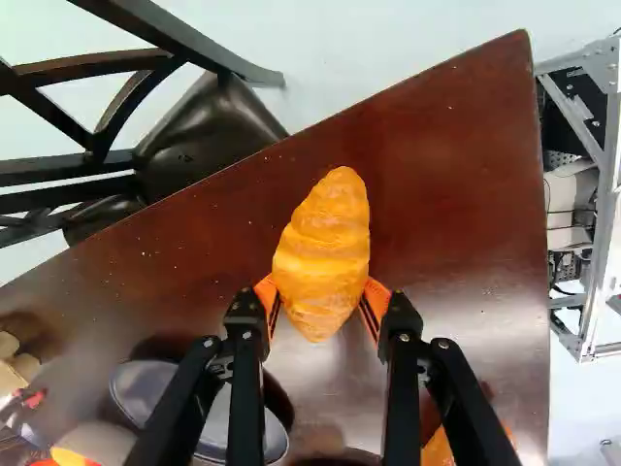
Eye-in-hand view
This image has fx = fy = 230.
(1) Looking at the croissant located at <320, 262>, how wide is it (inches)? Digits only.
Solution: 2.4
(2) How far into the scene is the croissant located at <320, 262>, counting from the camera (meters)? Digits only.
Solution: 0.139
